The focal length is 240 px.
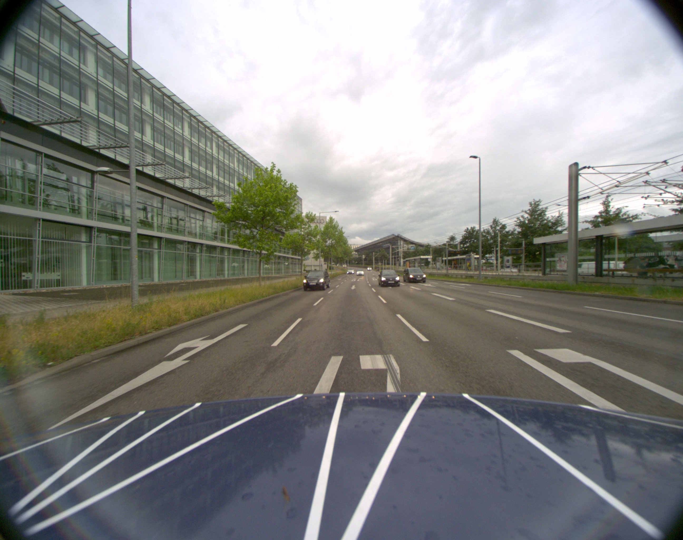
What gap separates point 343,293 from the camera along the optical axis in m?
17.0

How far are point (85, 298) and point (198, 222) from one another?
15396 millimetres

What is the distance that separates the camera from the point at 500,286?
57.7ft

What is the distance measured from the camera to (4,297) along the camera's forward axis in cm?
1160

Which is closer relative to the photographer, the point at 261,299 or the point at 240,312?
the point at 240,312

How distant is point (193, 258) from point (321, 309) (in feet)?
73.1

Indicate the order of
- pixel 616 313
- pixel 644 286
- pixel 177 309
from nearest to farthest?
pixel 616 313 < pixel 177 309 < pixel 644 286

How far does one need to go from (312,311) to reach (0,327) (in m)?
7.86

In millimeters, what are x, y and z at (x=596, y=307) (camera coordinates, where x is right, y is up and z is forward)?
(9301, -1273, 8776)

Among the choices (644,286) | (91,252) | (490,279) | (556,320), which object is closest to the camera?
(556,320)

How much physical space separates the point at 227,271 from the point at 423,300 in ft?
89.6

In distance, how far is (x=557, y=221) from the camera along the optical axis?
146 feet

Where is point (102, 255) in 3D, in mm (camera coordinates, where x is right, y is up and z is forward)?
(-17561, 1277, 17514)

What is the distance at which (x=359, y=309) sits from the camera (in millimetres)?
10182

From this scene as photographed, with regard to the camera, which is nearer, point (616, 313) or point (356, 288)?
point (616, 313)

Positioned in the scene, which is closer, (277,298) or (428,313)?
(428,313)

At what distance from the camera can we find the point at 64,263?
16201 mm

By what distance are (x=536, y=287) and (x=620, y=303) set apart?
16.8 ft

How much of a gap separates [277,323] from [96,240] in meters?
16.6

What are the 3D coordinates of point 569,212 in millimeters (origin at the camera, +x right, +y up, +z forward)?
(13147, 3456, 13915)

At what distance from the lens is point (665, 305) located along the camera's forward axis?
8.48 meters

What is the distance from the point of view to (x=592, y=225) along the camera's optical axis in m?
34.4

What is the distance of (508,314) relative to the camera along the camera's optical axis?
8099 mm
